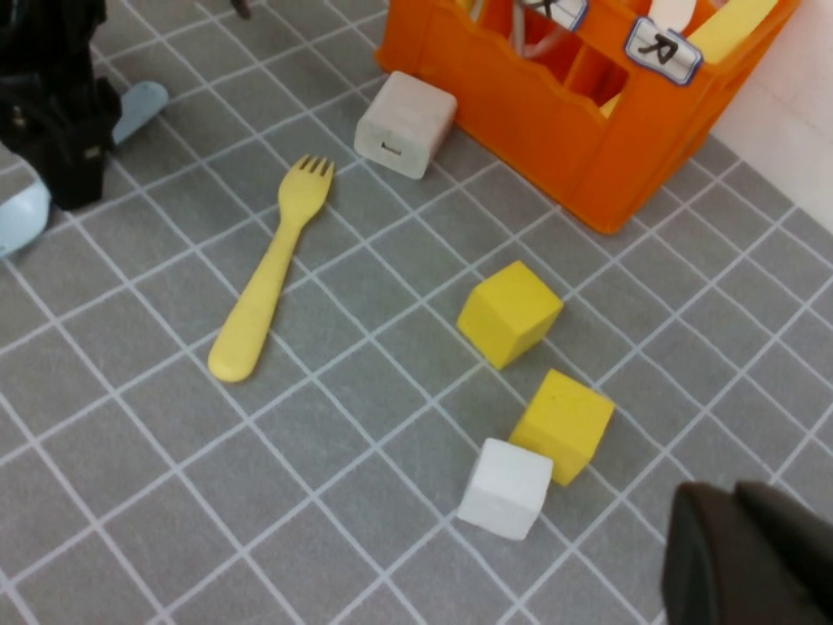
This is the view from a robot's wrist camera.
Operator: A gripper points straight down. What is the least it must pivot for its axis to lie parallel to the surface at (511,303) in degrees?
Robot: Around 88°
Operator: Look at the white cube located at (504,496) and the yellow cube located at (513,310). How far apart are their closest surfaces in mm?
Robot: Around 59mm
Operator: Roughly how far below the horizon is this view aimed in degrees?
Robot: Around 55°
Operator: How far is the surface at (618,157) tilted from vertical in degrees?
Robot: Around 0°
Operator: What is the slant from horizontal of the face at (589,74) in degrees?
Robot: Around 83°
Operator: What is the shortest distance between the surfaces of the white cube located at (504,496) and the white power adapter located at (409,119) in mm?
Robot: Around 186mm
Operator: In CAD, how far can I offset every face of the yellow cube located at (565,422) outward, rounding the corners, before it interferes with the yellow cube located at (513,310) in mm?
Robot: Around 23mm
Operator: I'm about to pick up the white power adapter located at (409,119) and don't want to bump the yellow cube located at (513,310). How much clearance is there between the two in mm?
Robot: Around 93mm
